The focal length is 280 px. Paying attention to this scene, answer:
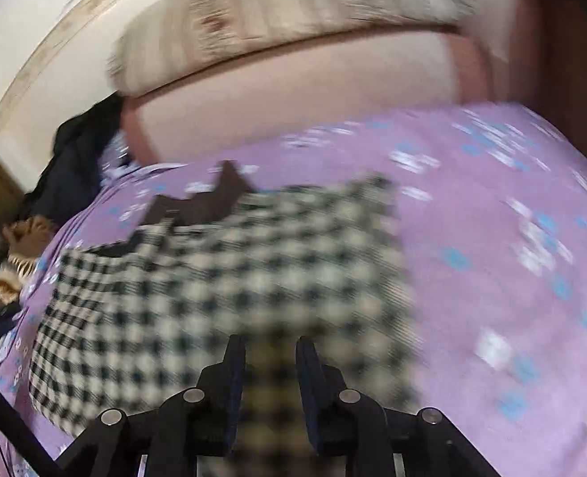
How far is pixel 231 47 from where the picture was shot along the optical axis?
1.304ft

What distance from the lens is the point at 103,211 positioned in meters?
0.496

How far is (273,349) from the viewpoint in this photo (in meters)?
0.178

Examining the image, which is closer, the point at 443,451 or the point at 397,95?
the point at 443,451

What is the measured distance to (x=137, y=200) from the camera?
0.494 m

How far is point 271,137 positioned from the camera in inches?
19.76

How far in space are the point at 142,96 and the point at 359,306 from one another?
0.598m

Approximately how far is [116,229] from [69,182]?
0.248 m

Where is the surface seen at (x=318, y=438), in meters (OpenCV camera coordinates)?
(0.008, 0.055, 0.061)

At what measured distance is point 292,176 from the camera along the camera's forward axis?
15.15 inches

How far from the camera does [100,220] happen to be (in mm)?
479

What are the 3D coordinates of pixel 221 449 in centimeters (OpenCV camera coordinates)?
(-1.9, 5.8, 5.7)

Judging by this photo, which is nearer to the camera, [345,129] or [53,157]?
[345,129]

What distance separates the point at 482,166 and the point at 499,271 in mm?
166

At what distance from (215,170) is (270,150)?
10.4 cm

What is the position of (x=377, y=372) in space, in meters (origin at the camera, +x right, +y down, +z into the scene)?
(0.059, 0.089, 0.164)

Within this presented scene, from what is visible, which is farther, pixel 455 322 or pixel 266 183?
pixel 266 183

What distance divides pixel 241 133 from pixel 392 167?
30.8cm

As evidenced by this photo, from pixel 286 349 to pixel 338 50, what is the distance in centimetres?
48.7

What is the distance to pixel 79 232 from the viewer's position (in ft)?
1.510

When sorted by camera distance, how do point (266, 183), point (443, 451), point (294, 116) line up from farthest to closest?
point (294, 116), point (266, 183), point (443, 451)

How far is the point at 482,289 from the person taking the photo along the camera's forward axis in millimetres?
203

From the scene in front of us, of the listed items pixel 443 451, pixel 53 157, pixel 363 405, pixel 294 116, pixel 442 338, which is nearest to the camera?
pixel 443 451
